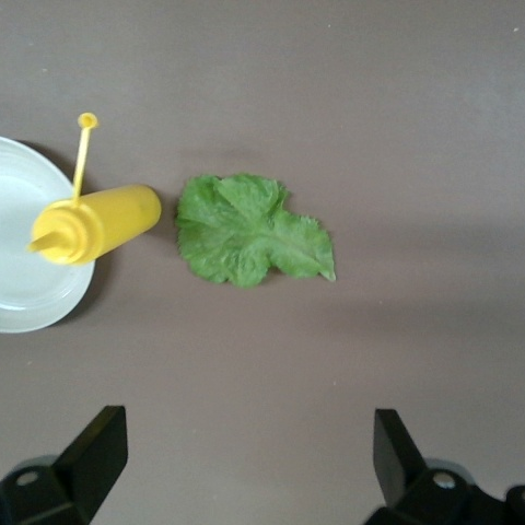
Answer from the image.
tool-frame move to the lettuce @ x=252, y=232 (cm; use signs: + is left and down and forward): [+1.6, -6.1, +26.2]
